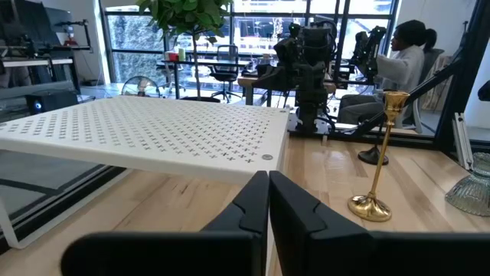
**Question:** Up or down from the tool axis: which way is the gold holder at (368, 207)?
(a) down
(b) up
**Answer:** a

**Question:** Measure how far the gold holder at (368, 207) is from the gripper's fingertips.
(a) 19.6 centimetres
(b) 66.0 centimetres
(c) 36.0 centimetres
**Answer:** c

